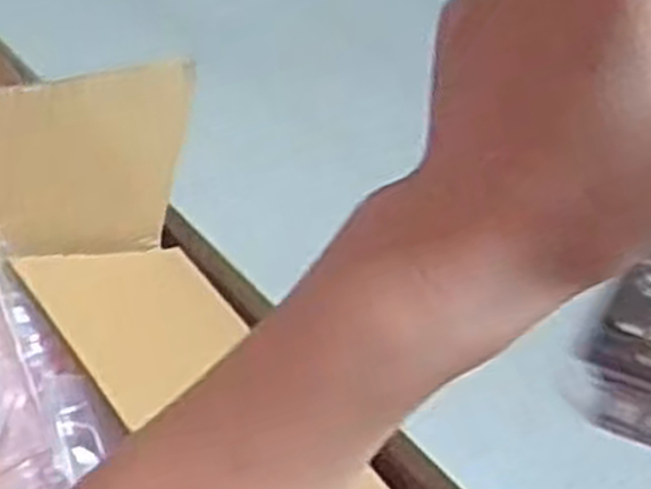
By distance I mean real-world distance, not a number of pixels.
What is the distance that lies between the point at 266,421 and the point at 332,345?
0.028 meters

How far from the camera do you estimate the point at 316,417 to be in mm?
276

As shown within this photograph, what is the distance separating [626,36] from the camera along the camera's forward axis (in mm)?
252

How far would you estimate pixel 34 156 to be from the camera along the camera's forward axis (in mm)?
519

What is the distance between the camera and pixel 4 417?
492mm

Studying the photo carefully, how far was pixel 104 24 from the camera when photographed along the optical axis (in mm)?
844

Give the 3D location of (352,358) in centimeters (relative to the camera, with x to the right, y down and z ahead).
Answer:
(0.6, 2.8, 26.9)

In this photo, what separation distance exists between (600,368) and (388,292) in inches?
5.04

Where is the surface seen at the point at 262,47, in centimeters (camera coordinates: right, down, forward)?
(-4.9, -14.8, 78.6)

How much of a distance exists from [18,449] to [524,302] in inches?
11.68

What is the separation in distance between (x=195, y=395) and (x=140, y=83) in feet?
0.917

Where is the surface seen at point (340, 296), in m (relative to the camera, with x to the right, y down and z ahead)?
(0.003, 0.013, 0.276)

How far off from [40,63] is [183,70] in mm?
296

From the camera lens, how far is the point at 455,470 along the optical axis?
535mm

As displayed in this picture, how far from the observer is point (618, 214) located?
25.9cm

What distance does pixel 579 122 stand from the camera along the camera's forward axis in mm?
258

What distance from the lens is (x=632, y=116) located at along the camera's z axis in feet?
0.828
